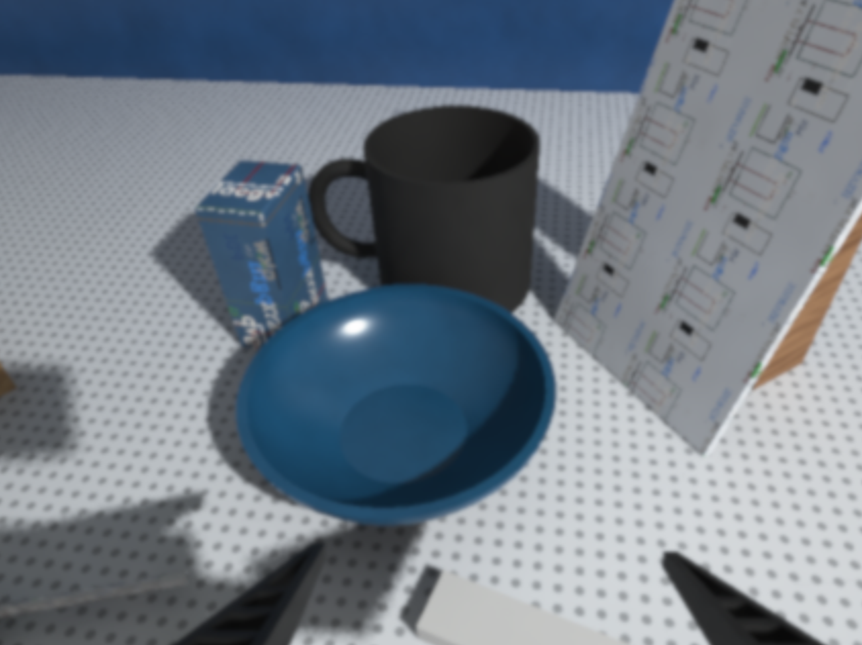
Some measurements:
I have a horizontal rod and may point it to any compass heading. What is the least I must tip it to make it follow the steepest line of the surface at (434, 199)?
90 deg.
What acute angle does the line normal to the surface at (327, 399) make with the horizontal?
59 deg.
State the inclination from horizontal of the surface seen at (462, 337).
43 deg.
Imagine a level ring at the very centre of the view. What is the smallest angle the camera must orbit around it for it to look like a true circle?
49 deg.
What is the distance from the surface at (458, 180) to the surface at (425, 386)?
6 inches.
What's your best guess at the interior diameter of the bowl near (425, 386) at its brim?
5 inches.
